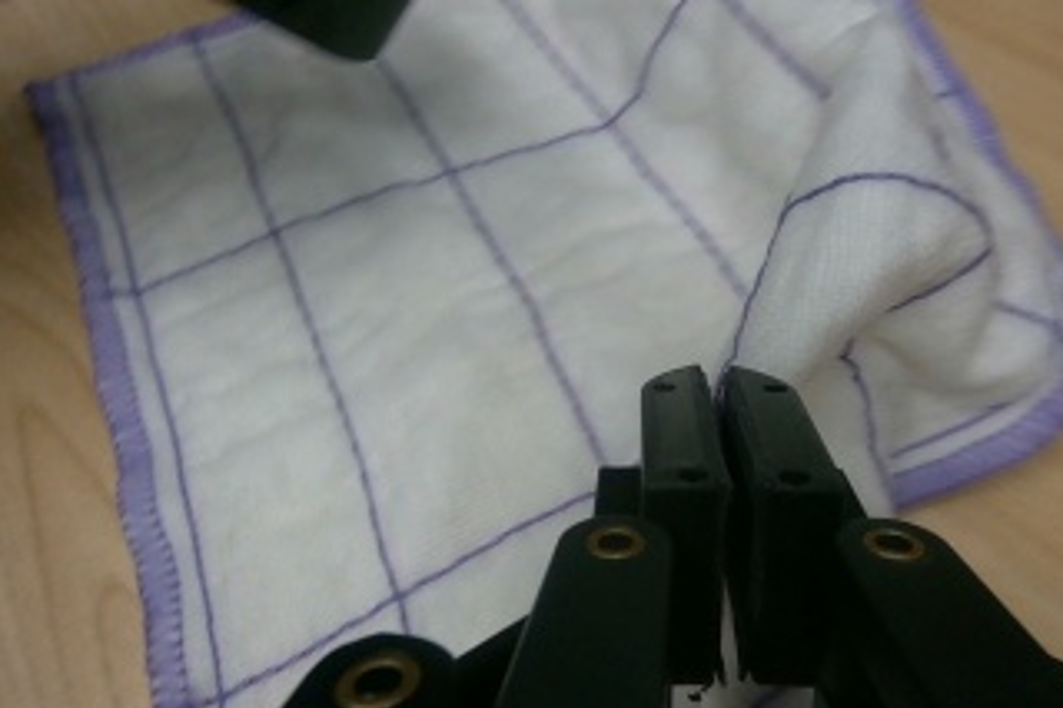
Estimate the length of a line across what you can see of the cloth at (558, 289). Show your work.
Physical size ≈ 22.2 cm
Edges: (116, 443), (994, 138)
Size in the image = sqrt((994 - 116)^2 + (443 - 138)^2) = 929 px
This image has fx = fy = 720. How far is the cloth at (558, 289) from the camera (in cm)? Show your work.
Depth = focal length * physical size / size in the image = 720 * 22.2 / 929 = 17.2 cm
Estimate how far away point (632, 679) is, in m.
0.054
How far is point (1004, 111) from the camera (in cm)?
20.1
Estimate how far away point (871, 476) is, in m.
0.122
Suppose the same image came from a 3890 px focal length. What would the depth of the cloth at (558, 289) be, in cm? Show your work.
Depth = focal length * physical size / size in the image = 3890 * 22.2 / 929 = 93.0 cm
